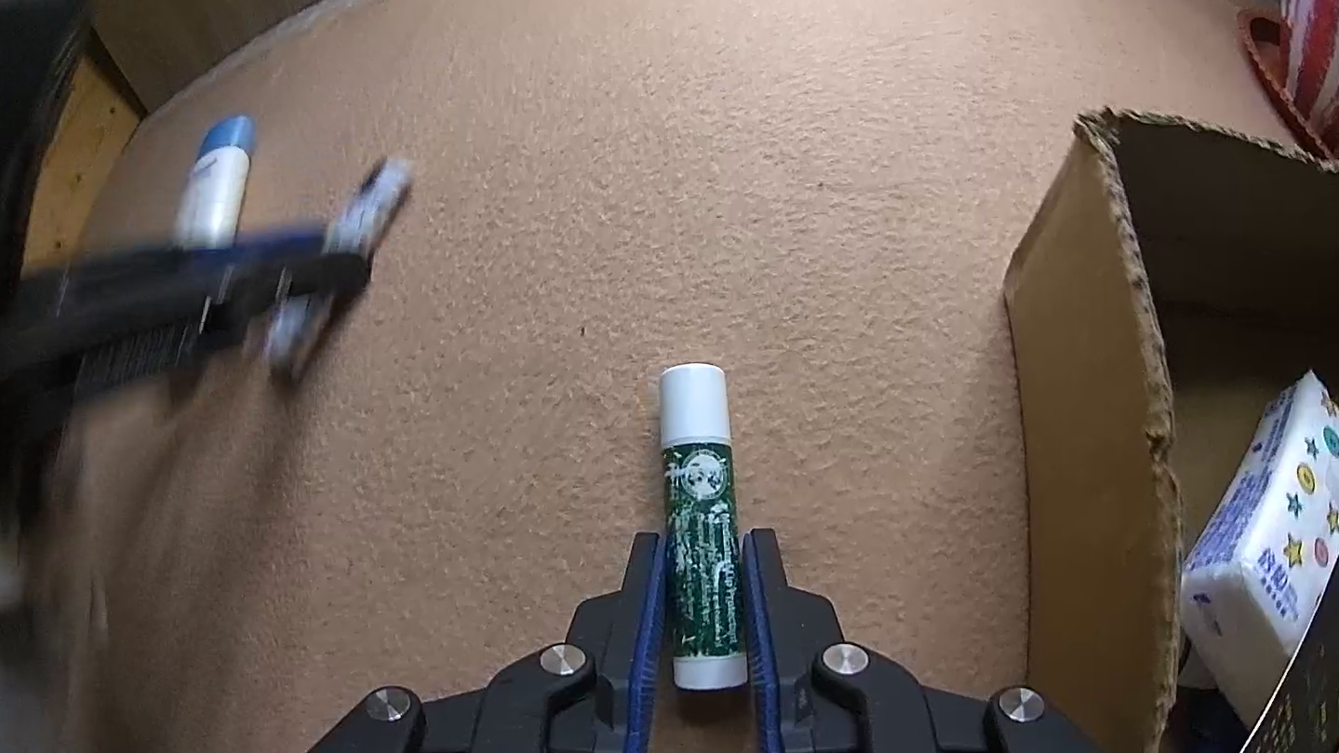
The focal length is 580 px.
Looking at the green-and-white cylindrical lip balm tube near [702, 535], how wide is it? 15 millimetres
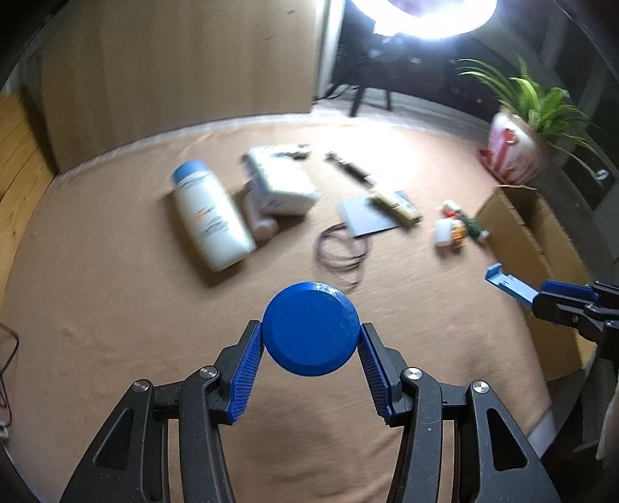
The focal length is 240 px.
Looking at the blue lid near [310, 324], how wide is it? 49 millimetres
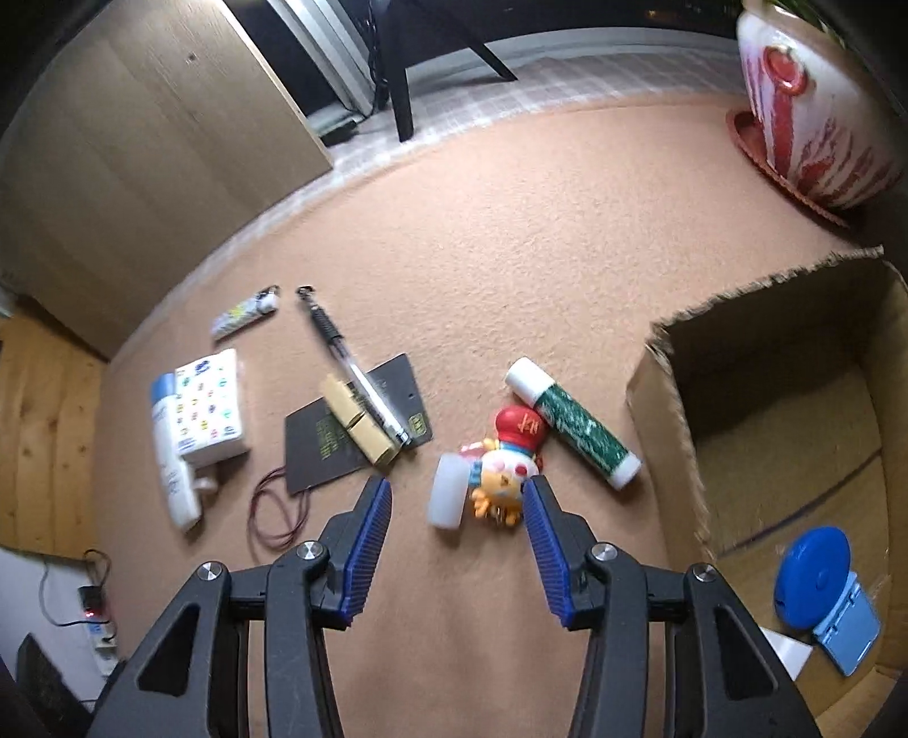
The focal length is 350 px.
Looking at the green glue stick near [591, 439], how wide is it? 15 millimetres
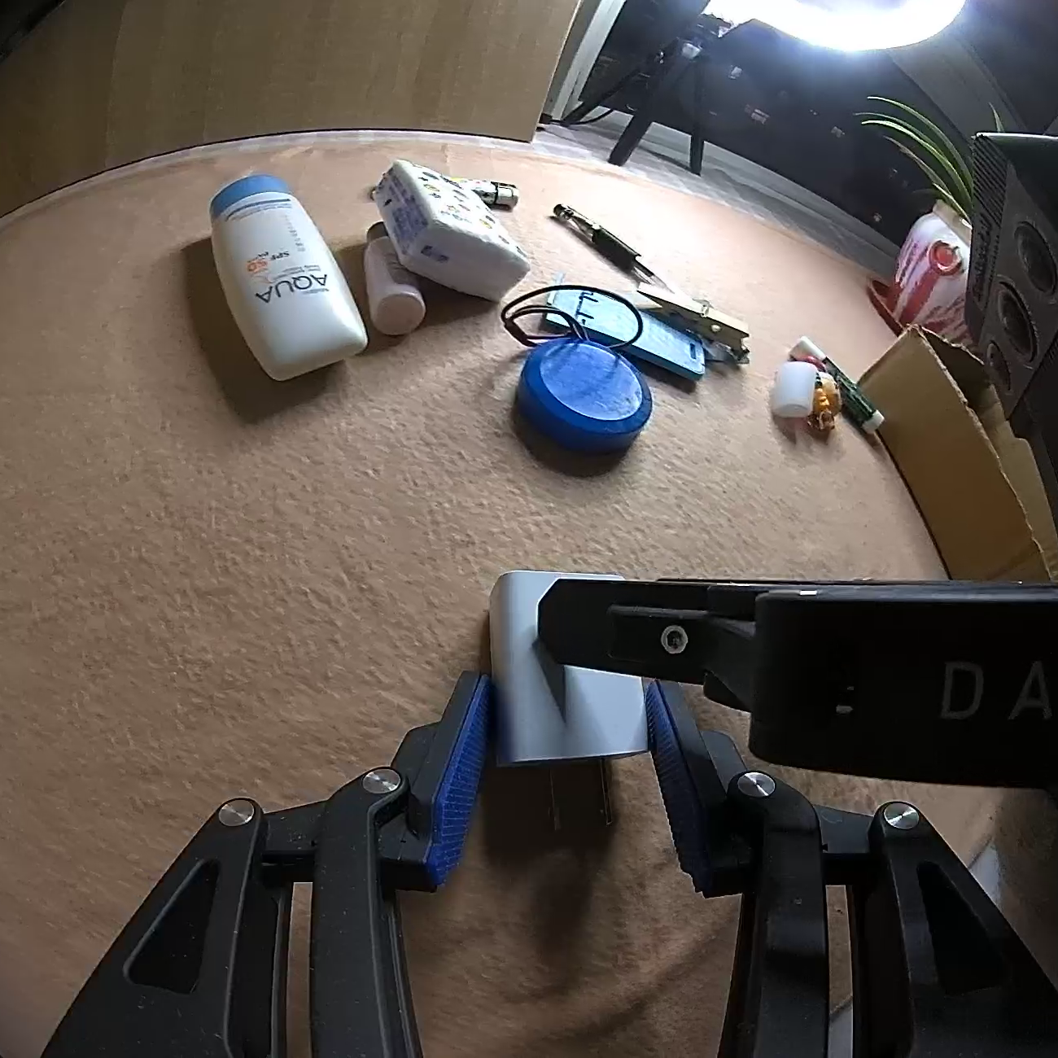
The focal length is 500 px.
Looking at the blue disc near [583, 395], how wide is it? 48 millimetres
